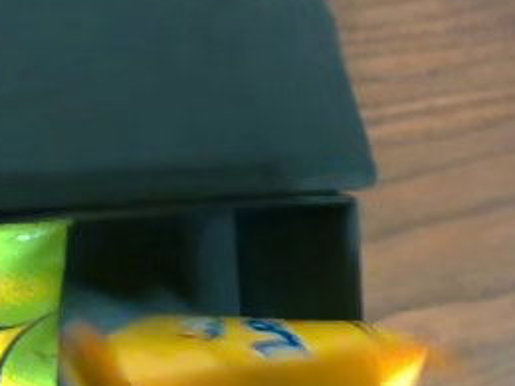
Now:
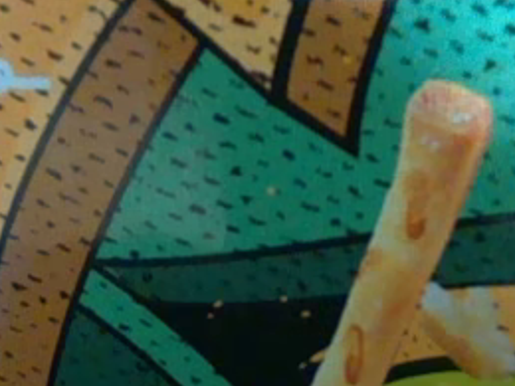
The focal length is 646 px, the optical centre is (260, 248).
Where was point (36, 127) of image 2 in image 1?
out of view
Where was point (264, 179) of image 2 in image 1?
out of view
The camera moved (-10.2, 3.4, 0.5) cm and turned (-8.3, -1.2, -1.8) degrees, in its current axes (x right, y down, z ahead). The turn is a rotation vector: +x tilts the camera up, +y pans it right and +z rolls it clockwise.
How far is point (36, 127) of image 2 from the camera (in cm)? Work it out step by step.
In image 1: out of view, so can't triangulate
Depth ≈ 4.5 cm
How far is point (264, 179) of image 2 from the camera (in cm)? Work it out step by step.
In image 1: out of view, so can't triangulate
Depth ≈ 4.4 cm
